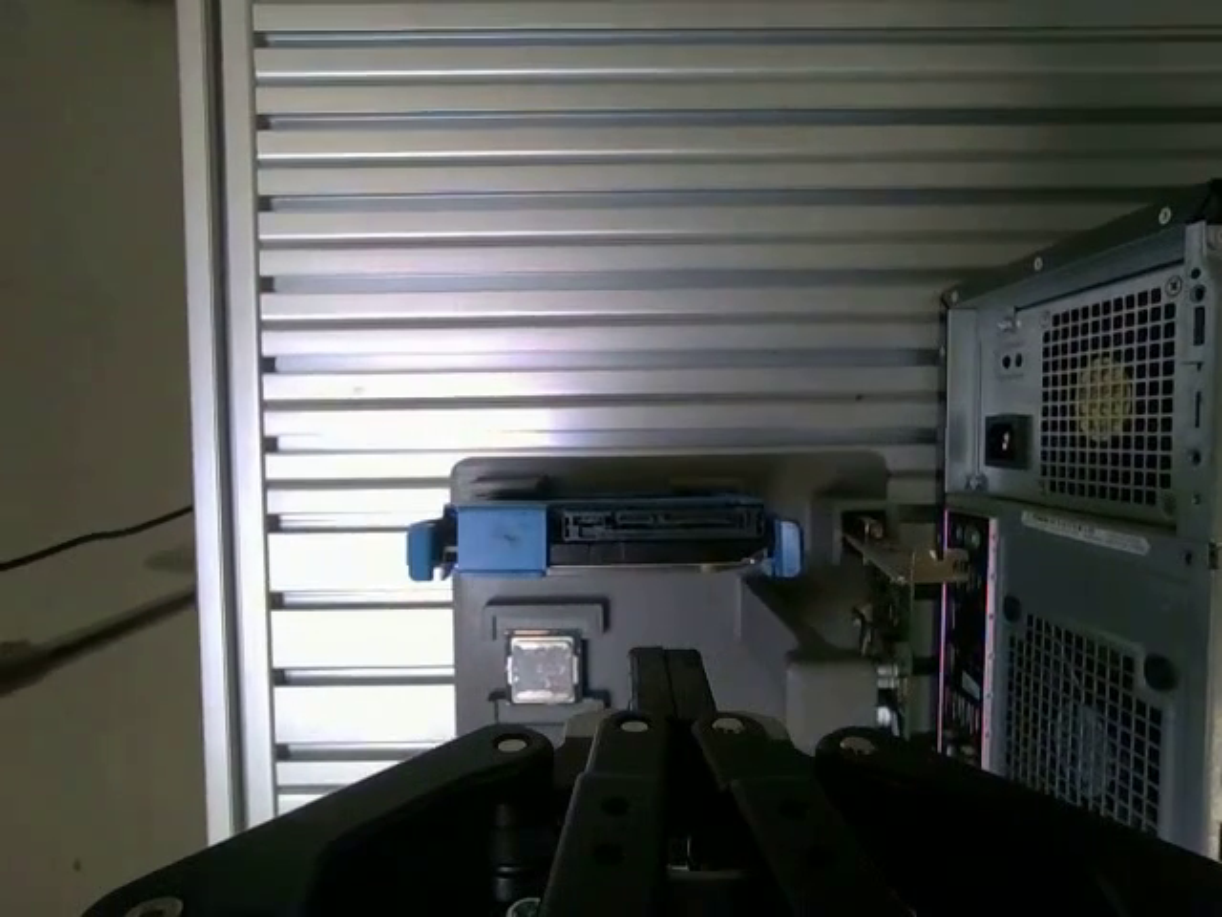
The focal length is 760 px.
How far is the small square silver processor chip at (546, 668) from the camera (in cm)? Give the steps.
Actual span ≈ 3.5 cm
Opposite edges: (506, 668), (579, 668)
Span in pixels = 579 − 506 = 73 px
Depth = focal length × actual span / span in pixels = 760 × 3.5 / 73 = 36.4 cm
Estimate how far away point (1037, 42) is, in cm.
37.0
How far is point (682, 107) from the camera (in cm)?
37.1
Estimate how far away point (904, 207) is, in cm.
37.4
